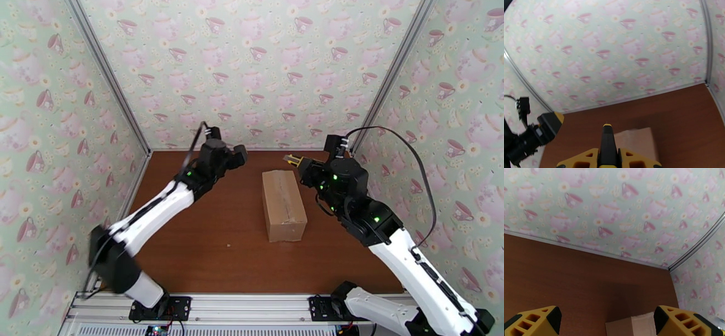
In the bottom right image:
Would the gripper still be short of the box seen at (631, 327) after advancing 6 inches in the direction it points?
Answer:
no
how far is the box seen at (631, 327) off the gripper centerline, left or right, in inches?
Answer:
right by 2 inches
